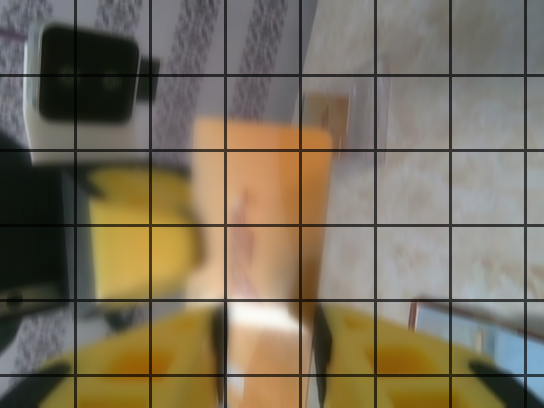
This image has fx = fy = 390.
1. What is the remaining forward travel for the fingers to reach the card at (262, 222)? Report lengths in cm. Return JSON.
{"estimate_cm": 1.8}
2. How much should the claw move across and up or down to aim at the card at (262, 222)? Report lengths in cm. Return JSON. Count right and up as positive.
{"right_cm": -0.2, "up_cm": 1.7}
